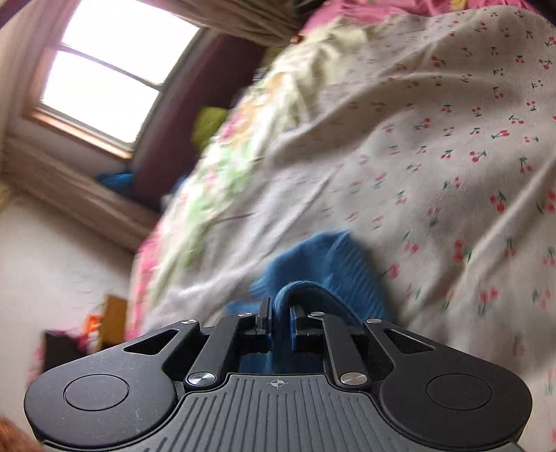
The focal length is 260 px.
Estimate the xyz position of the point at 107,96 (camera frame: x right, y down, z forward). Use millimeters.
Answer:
(-1548, -1305, 1698)

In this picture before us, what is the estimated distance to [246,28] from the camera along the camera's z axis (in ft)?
4.184

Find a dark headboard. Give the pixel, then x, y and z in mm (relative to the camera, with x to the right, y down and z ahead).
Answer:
(194, 114), at (-642, -961, 1740)

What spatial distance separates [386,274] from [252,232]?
25.4 cm

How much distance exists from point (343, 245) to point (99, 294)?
7.598 ft

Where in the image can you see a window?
[114,73]

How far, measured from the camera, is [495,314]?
4.48 inches

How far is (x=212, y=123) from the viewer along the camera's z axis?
161.2 centimetres

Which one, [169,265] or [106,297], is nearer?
[169,265]

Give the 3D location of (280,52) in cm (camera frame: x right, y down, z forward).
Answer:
(0.9, -123.3, 137.0)

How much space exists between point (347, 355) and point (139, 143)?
2.445 m

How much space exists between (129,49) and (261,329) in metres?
2.496

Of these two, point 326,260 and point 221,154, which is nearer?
point 326,260

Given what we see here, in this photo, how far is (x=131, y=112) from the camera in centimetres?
186.0

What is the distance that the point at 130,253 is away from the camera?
7.515ft

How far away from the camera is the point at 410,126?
0.717 feet

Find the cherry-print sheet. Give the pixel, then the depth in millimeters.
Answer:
(434,156), 186 millimeters

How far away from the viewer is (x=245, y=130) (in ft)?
2.199

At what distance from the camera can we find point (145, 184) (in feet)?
6.714

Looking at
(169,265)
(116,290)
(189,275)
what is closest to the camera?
(189,275)
